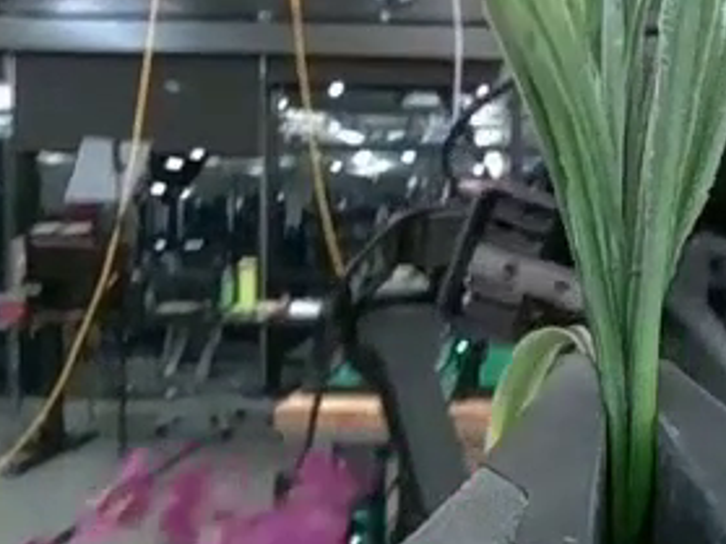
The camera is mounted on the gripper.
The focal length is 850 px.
(1) I want the depth gap: how far behind the spot at pixel (662, 381) is the spot at pixel (152, 193)? (Unit: m) No need to be exact.
Solution: About 4.5 metres
(2) State how much farther from the camera the spot at pixel (446, 63) is than the spot at pixel (703, 456). (Unit: m) No need to be exact.
Solution: About 4.6 metres
(3) So how far is the spot at pixel (703, 456) from the spot at pixel (446, 63)? (Unit: m) No need to be exact.
Solution: About 4.7 metres
